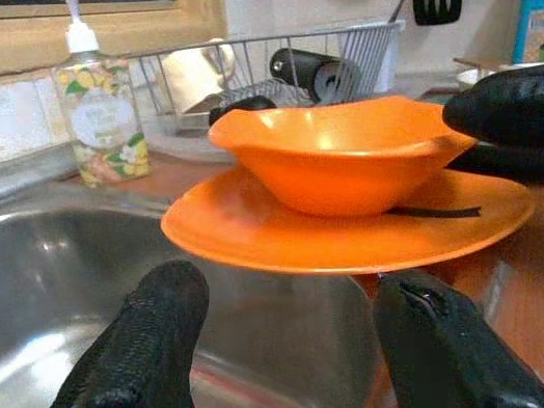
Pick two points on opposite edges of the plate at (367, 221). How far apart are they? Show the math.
True span: about 20.0 cm
Opposite edges: (162, 219), (521, 224)
Span in the image = sqrt((521 - 162)^2 + (224 - 219)^2) = 359 px
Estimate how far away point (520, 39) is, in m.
0.576
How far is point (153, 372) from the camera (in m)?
0.064
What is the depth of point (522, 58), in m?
0.584
